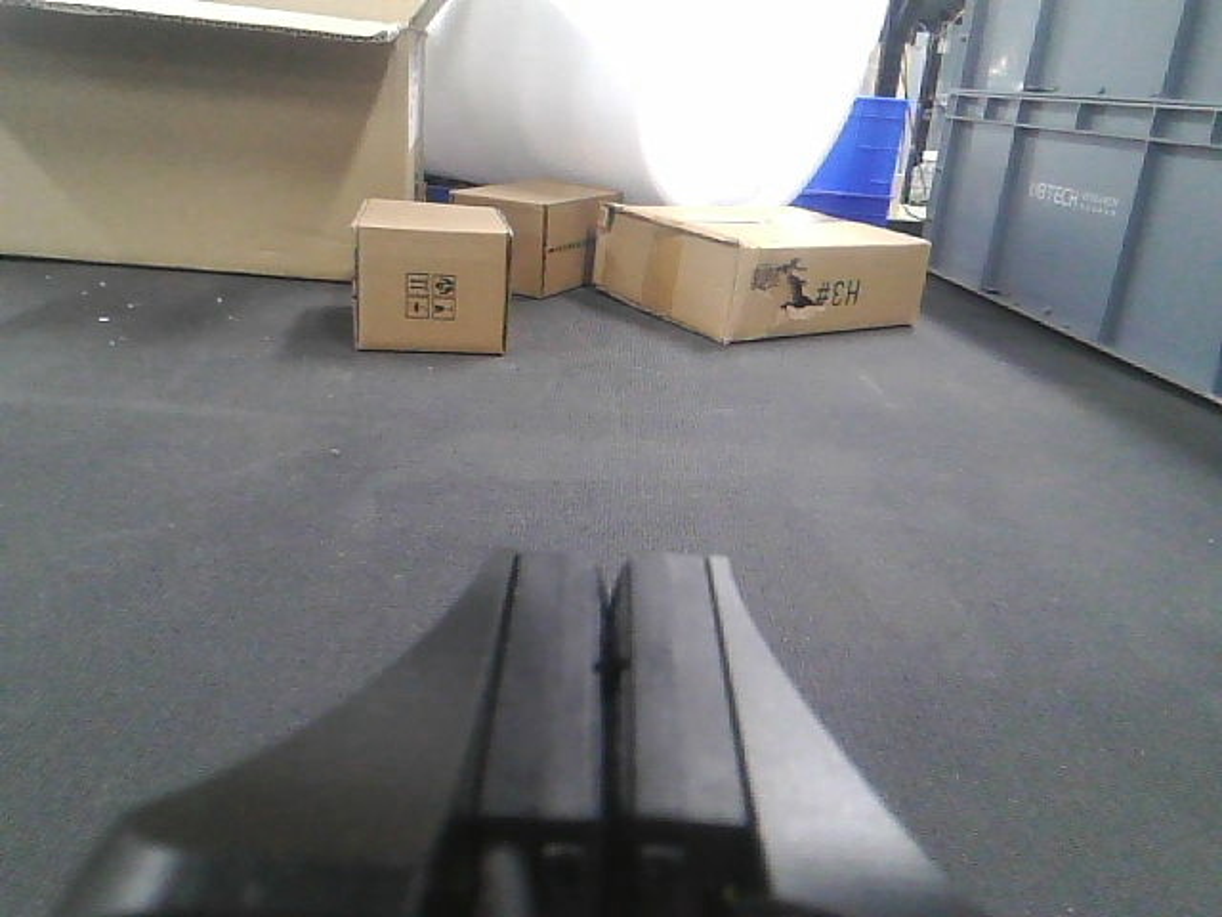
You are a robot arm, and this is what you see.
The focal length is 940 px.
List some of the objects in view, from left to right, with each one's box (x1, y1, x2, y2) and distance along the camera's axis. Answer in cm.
- brown cardboard box: [0, 0, 441, 279]; 88.5 cm
- brown cardboard box: [353, 201, 512, 353]; 71.9 cm
- brown cardboard box: [453, 180, 622, 298]; 93.1 cm
- brown cardboard box: [594, 204, 930, 344]; 82.8 cm
- blue plastic crate: [794, 97, 911, 225]; 148.7 cm
- gray plastic crate: [930, 0, 1222, 399]; 91.8 cm

